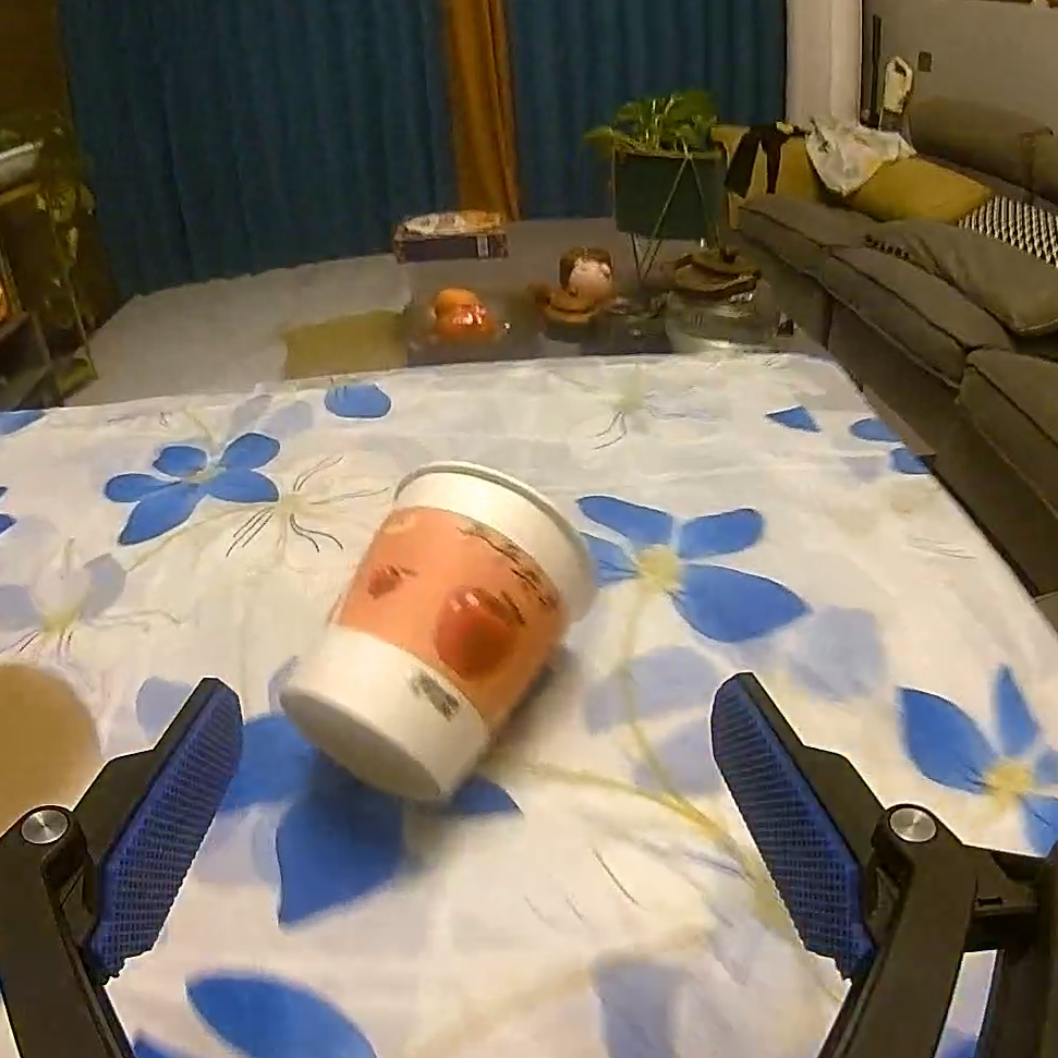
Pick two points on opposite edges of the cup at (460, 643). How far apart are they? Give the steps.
Physical size: about 5.7 cm
Edge pixels: (357, 570), (525, 690)
Size in the image = sqrt((525 - 357)^2 + (690 - 570)^2) = 206 px
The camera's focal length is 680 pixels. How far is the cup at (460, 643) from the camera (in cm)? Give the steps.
Depth = focal length * physical size / size in the image = 680 * 5.7 / 206 = 18.8 cm
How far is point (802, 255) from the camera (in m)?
1.733
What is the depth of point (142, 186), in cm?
261.3
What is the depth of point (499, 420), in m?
0.357
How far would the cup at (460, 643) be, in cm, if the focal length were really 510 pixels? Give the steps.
Depth = focal length * physical size / size in the image = 510 * 5.7 / 206 = 14.1 cm
